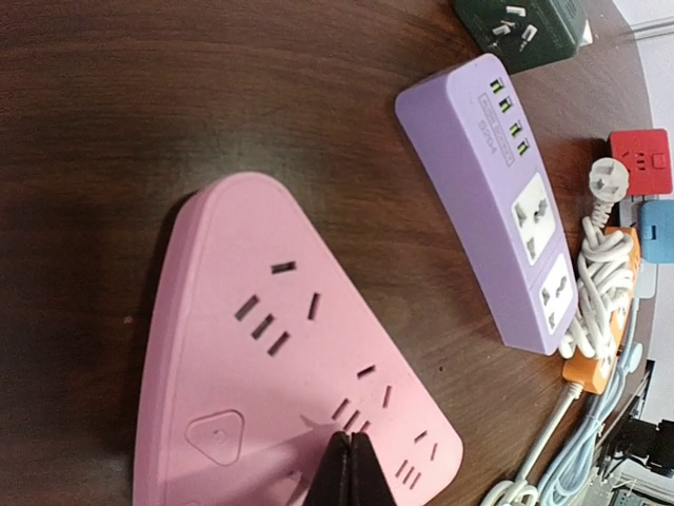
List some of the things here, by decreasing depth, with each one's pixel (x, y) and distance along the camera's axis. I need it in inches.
1. light blue cable: [570, 471], 10.8 in
2. orange power strip: [593, 374], 8.9 in
3. white power cable: [606, 280], 8.6 in
4. dark green power socket: [526, 35], 5.5 in
5. purple power strip: [468, 125], 4.8 in
6. pink triangular power strip: [261, 348], 3.2 in

